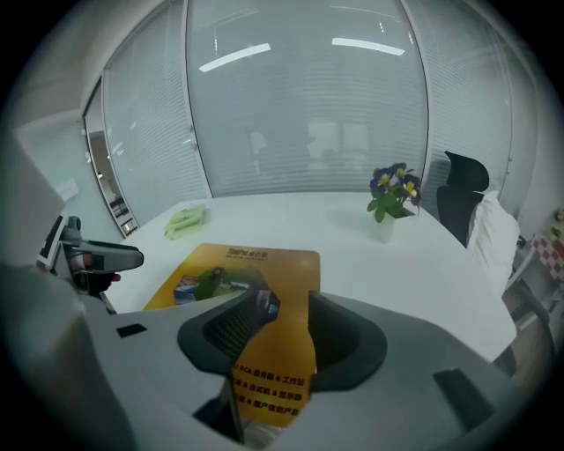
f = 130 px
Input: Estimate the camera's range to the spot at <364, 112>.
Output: approx. 35.9 centimetres
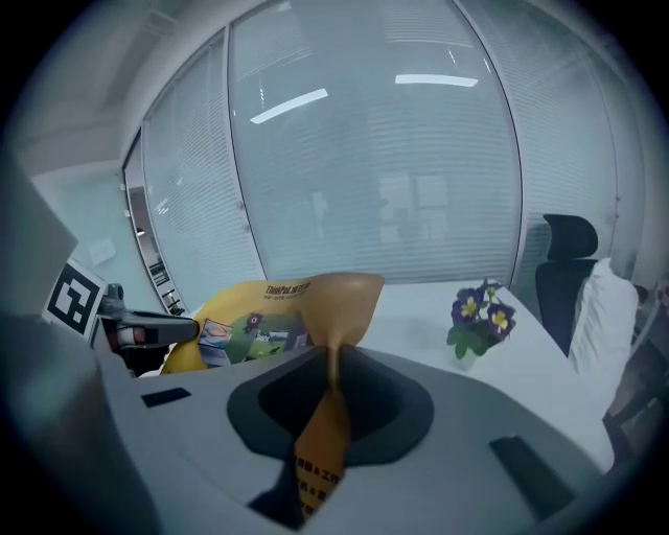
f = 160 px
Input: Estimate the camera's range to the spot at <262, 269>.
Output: approx. 66.5 centimetres
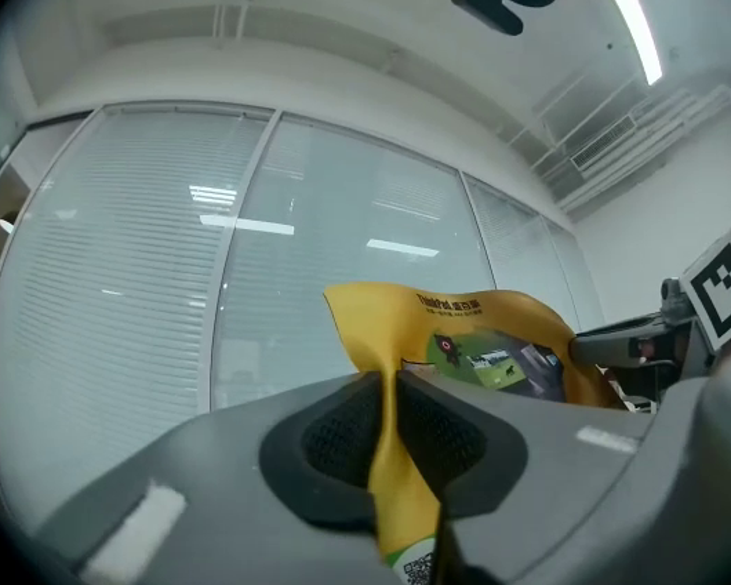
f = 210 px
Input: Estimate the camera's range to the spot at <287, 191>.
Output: approx. 62.6 centimetres
